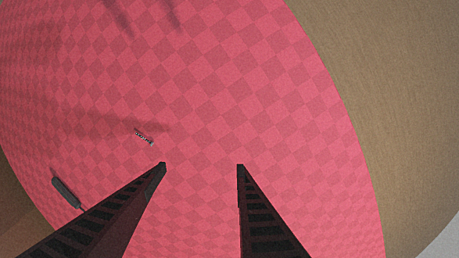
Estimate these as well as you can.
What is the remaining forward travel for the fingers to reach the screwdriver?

7.7cm

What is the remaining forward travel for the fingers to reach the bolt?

8.9cm

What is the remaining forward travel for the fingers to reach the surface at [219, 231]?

9.4cm

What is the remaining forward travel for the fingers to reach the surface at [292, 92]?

9.5cm

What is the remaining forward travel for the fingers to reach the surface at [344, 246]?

9.6cm

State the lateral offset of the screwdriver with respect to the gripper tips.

Left 27.2cm

